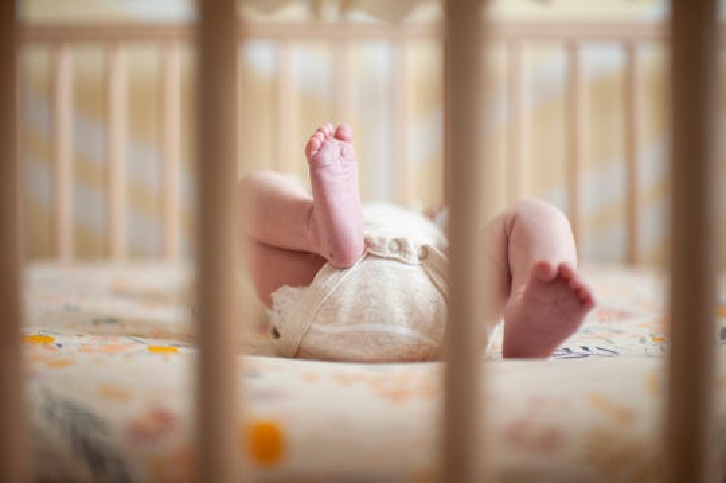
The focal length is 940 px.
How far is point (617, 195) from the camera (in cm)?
143.7
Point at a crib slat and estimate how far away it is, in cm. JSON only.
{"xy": [632, 152], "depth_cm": 109.6}
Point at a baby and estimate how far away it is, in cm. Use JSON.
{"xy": [394, 267], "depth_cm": 59.6}
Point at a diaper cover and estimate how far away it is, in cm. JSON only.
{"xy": [367, 306], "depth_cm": 58.0}
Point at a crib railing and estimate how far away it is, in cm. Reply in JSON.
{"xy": [344, 97], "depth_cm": 113.3}
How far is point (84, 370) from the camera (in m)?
0.507
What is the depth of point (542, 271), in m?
0.520
